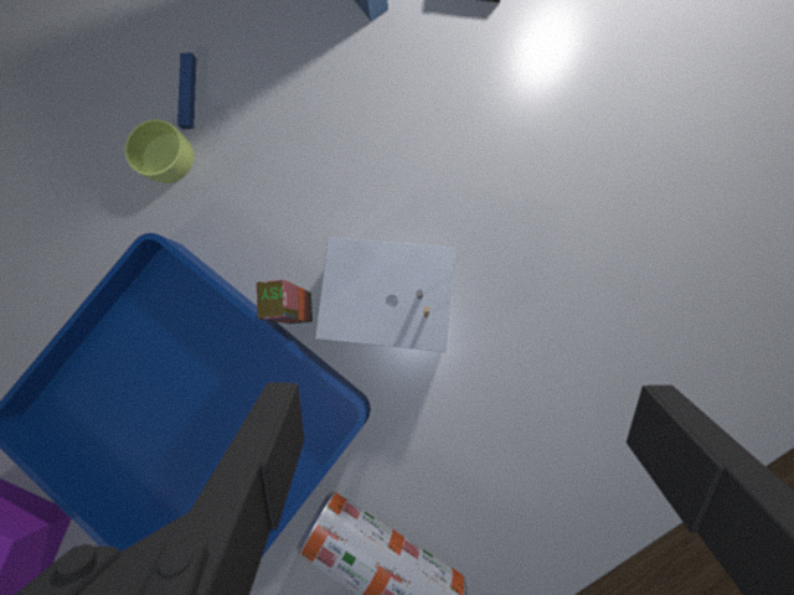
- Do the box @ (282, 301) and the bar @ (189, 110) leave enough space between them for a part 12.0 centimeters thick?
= yes
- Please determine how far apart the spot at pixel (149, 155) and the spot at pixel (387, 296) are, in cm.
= 29.6
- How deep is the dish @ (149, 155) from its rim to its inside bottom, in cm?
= 2.1
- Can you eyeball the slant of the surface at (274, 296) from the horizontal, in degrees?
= 0
